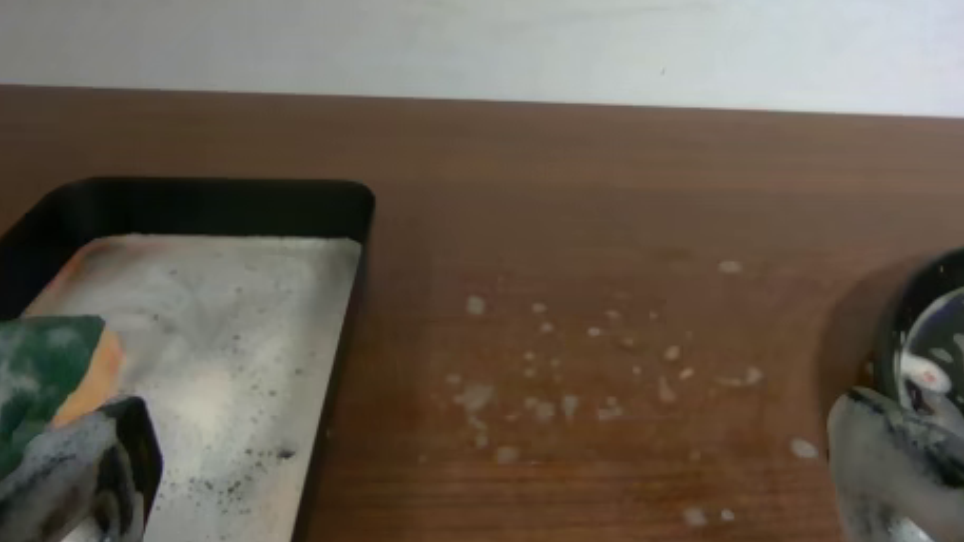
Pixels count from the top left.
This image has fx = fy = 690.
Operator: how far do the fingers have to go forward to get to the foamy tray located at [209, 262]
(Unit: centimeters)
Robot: Roughly 26.4 centimetres.
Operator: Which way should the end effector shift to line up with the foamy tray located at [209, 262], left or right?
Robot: Left.
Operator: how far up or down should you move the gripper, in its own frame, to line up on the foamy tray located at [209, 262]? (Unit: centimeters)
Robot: Down: 13.9 centimetres.
